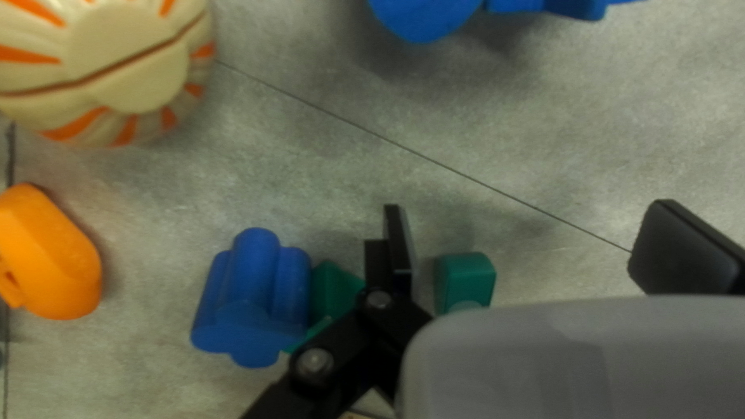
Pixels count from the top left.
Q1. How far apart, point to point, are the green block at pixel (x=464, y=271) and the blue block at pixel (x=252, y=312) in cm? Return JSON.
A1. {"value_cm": 8.6}

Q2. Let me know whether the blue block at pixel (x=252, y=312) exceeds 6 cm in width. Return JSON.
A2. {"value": false}

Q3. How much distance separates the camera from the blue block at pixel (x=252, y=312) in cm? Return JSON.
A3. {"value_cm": 15.8}

